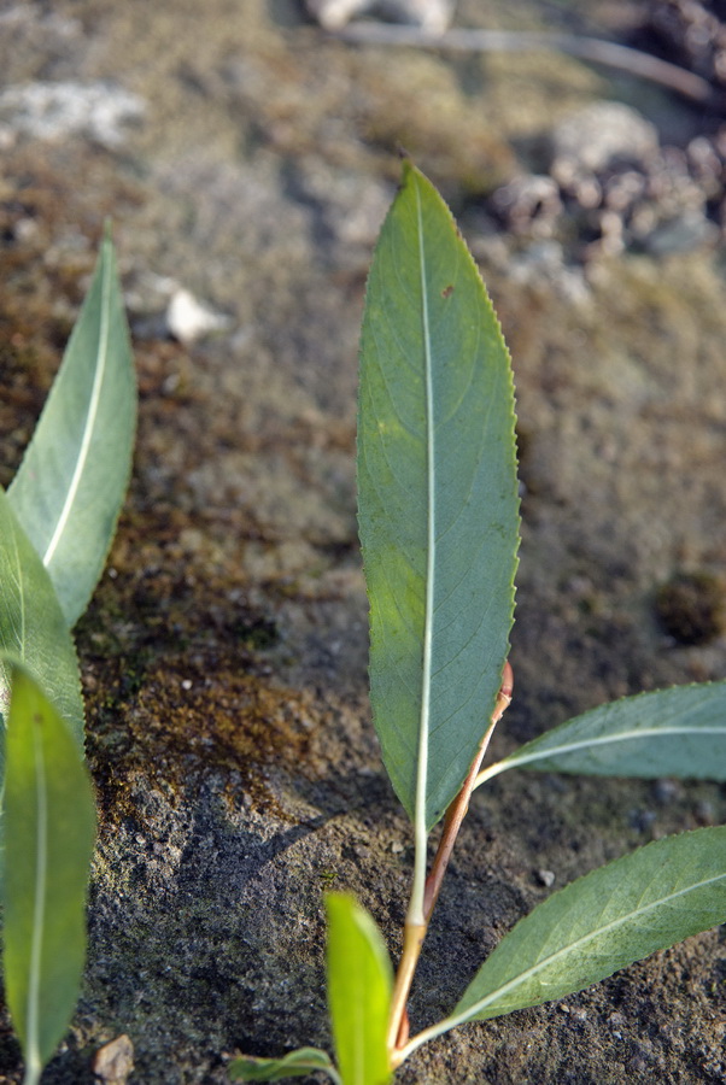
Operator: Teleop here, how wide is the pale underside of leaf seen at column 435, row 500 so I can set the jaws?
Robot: about 0.7 in
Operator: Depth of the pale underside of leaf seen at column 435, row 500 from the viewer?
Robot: about 6.1 in
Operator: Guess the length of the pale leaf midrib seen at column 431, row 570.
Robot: about 3.1 in
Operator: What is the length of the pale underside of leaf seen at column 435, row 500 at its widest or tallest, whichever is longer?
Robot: about 2.9 in
